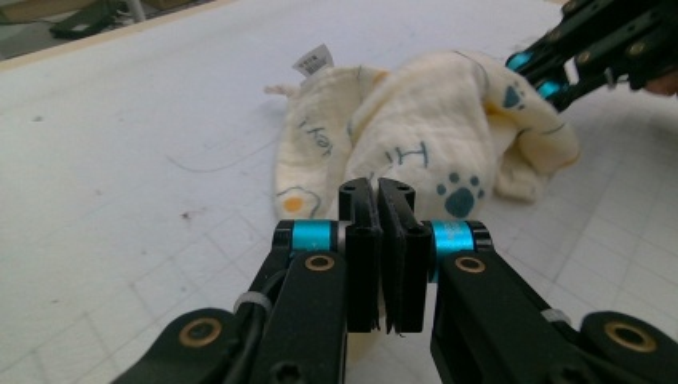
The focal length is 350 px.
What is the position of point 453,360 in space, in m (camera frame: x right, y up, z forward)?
(0.023, -0.034, 0.069)

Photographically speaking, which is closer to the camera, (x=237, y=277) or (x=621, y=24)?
(x=237, y=277)

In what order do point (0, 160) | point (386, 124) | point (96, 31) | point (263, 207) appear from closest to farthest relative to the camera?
1. point (386, 124)
2. point (263, 207)
3. point (0, 160)
4. point (96, 31)

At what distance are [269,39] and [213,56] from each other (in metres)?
0.060

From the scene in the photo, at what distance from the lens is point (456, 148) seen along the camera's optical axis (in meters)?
0.130

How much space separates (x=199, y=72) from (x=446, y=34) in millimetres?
247

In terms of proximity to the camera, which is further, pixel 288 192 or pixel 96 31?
pixel 96 31

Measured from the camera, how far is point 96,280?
16.0cm

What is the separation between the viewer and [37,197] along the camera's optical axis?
194 millimetres

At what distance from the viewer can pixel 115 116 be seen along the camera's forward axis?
9.78 inches

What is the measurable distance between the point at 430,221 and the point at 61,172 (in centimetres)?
22.7

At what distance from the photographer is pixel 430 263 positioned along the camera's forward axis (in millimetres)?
80

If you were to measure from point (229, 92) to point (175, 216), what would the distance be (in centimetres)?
12.6

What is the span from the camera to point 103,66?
0.297 metres

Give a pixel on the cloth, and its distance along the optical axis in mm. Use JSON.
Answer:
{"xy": [416, 135], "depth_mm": 135}

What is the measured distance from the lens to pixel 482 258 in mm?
73

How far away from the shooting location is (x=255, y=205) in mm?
193

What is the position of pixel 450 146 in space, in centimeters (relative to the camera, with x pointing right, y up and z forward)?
(4.2, 1.7, 13.0)
